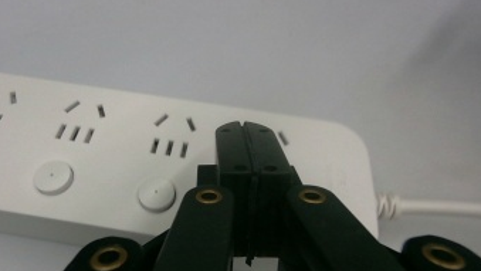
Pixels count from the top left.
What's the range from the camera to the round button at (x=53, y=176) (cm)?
Its depth is about 12.2 centimetres.
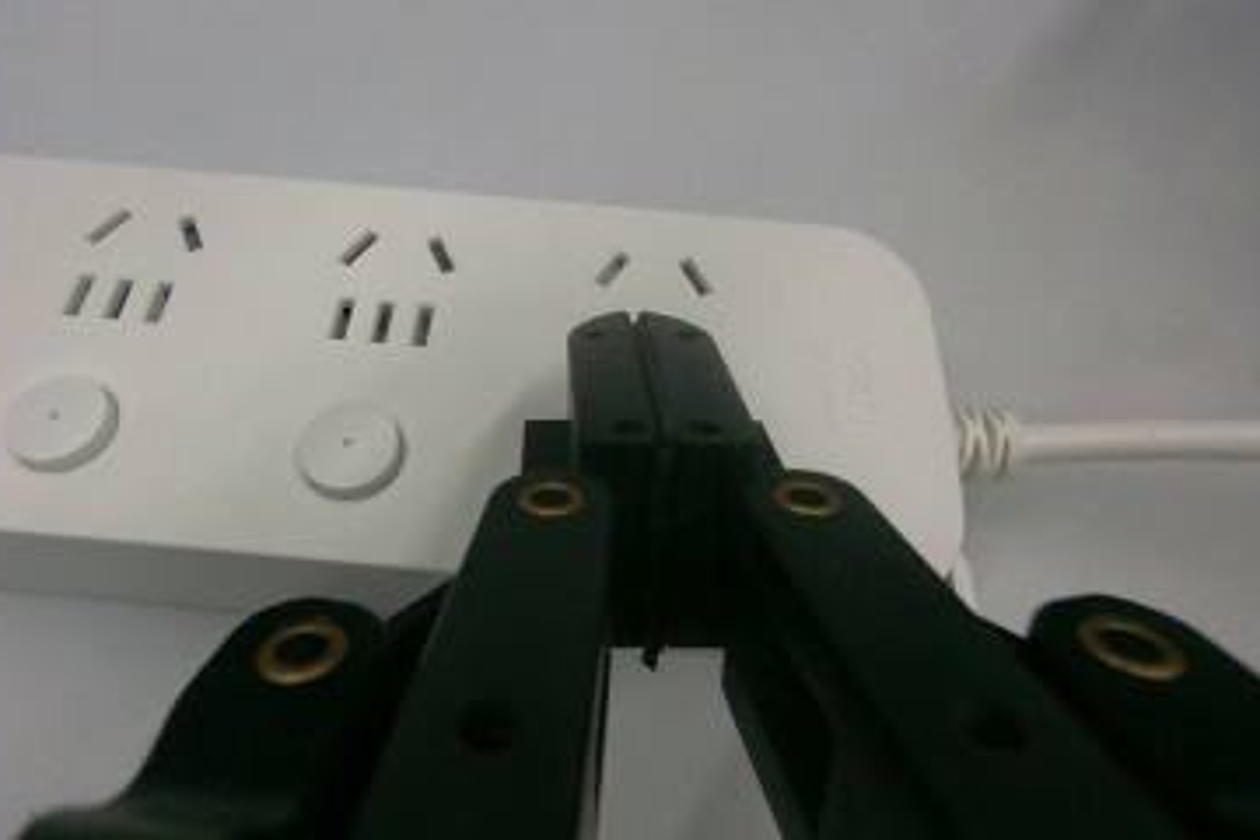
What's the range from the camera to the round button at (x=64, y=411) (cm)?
Its depth is about 10.9 centimetres.
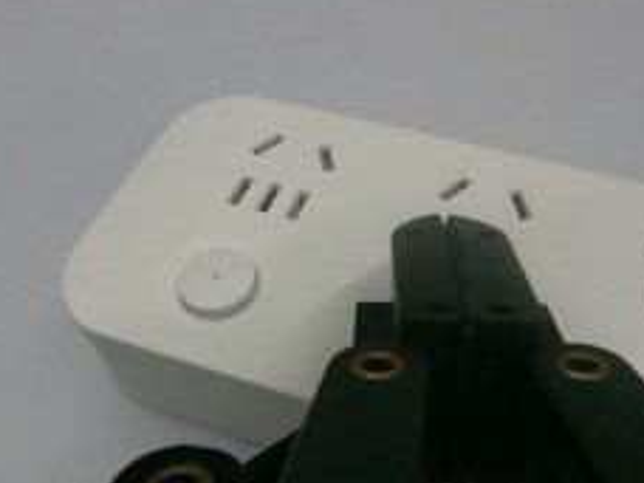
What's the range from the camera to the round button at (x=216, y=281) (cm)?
Its depth is about 11.3 centimetres.
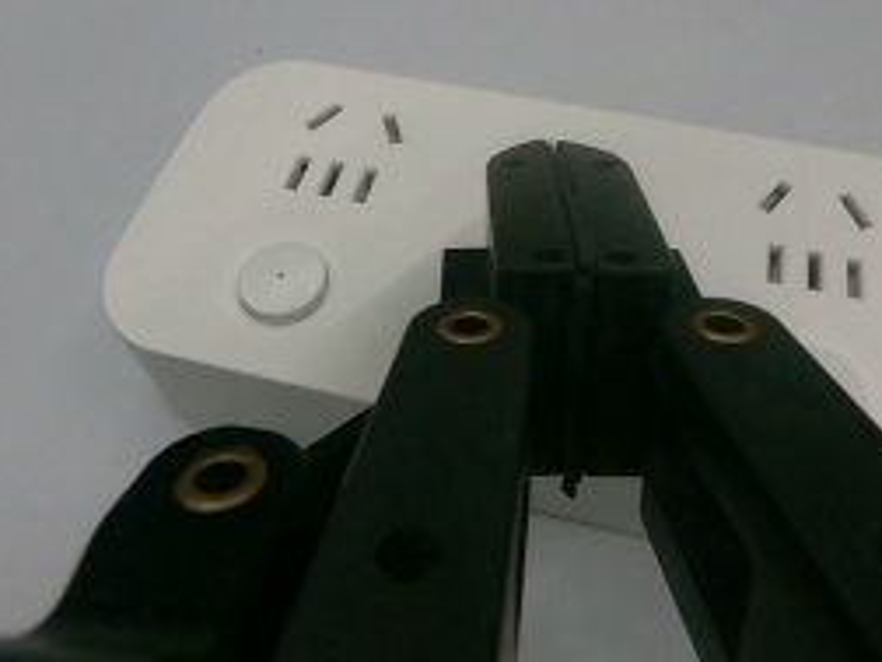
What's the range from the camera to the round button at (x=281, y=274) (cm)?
Its depth is about 12.4 centimetres.
